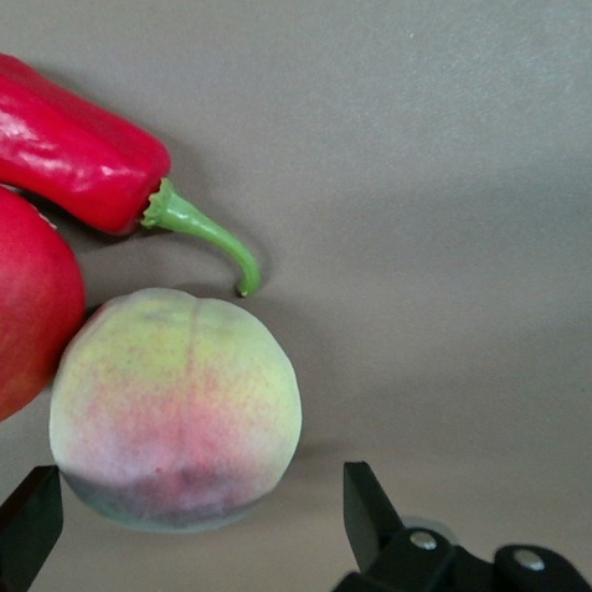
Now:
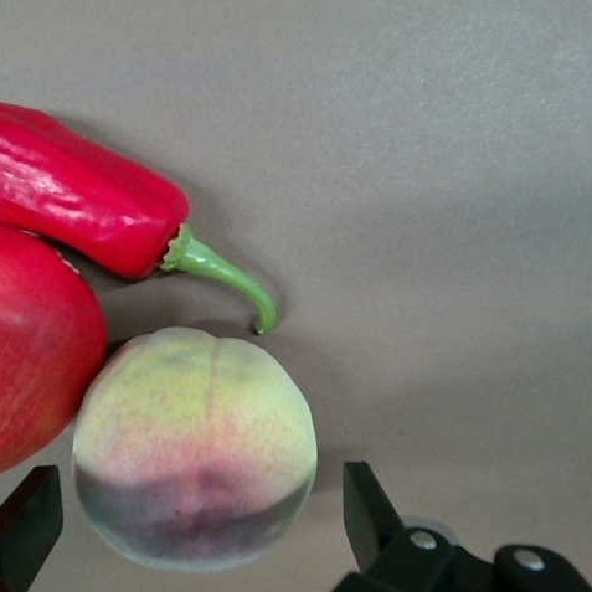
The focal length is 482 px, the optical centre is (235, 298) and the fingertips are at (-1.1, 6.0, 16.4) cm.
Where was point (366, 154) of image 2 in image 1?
[355, 114]
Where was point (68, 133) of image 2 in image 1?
[43, 80]
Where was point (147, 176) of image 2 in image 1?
[126, 128]
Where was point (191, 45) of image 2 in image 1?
out of view
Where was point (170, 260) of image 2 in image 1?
[151, 215]
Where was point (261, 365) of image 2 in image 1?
[243, 323]
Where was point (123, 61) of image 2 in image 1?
[104, 10]
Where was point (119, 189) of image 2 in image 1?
[97, 138]
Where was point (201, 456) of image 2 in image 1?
[181, 412]
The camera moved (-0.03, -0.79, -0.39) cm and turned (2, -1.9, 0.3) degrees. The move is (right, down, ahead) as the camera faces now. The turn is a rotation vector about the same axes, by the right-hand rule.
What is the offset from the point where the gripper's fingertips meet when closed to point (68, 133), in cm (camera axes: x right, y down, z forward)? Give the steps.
Same point in image 1: (43, 80)
Lens distortion: small
Without the rotation = (43, 80) rotated by (-2, 1.9, -0.3) degrees = (63, 103)
Disparity in y = 103 - 133 = -30 px
Pixels from centre = 103 - 298 = -195 px
Depth = (focal length * move down - pixels from centre * move ahead) / disparity = (482 * (-0.79) - (-195) * (-0.39)) / (-30) = (-380.78 - 76.05) / (-30) = -456.83 / (-30) = 15.2 cm
Right of the camera = (x - centre x) * depth / focal length = (68 - 235) * 15.2 / 482 = -5.3 cm
Down from the camera = (y - centre y) * depth / focal length = (133 - 298) * 15.2 / 482 = -5.2 cm
From the fingertips = (right, down, depth) - fingertips = (-5.3, -5.2, 15.2) - (-1.1, 6.0, 16.4) = (-4.2, -11.2, -1.2) cm
Would the fingertips close on that exact spot? no
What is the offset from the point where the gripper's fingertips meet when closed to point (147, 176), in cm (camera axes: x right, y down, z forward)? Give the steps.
Same point in image 1: (126, 128)
Lens distortion: small
Without the rotation = (126, 128) rotated by (-2, 1.9, -0.3) degrees = (143, 148)
Disparity in y = 148 - 176 = -28 px
Pixels from centre = 148 - 298 = -150 px
Depth = (focal length * move down - pixels from centre * move ahead) / disparity = (482 * (-0.79) - (-150) * (-0.39)) / (-28) = (-380.78 - 58.5) / (-28) = -439.28 / (-28) = 15.7 cm
Right of the camera = (x - centre x) * depth / focal length = (147 - 235) * 15.7 / 482 = -2.9 cm
Down from the camera = (y - centre y) * depth / focal length = (176 - 298) * 15.7 / 482 = -4.0 cm
From the fingertips = (right, down, depth) - fingertips = (-2.9, -4.0, 15.7) - (-1.1, 6.0, 16.4) = (-1.8, -10.0, -0.7) cm
Would the fingertips close on that exact spot? no
